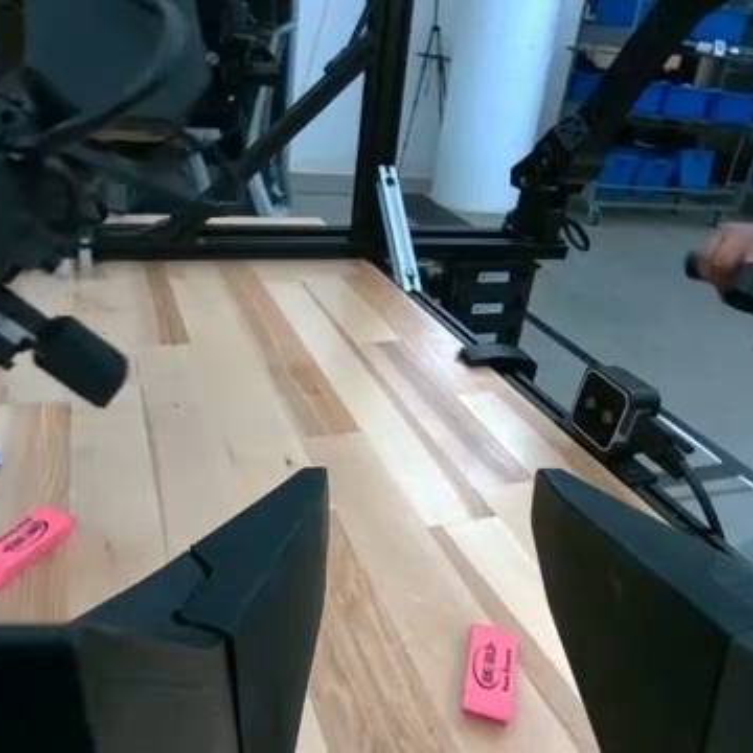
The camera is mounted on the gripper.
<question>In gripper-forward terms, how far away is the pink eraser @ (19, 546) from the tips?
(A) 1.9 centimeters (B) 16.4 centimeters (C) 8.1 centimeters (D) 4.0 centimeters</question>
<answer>B</answer>
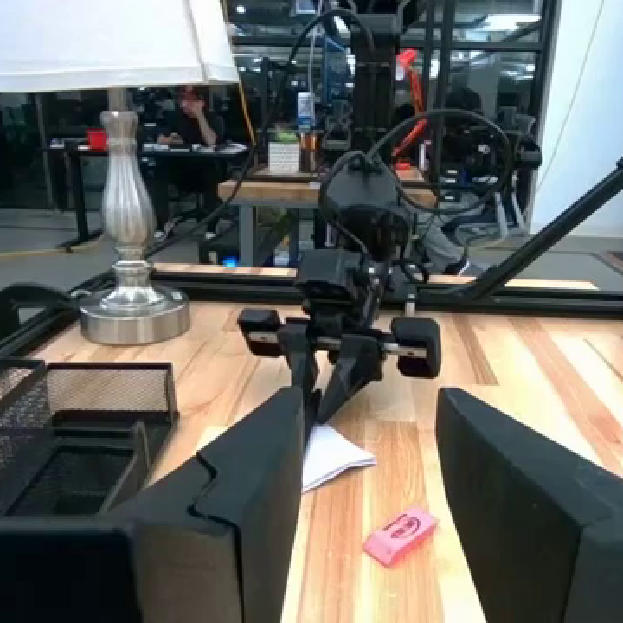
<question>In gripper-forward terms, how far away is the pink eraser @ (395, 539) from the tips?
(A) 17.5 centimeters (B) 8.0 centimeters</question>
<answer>A</answer>
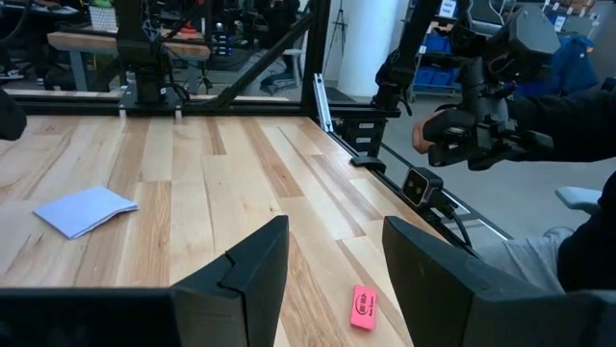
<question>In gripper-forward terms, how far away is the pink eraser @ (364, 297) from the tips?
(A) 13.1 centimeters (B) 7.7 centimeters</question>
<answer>A</answer>
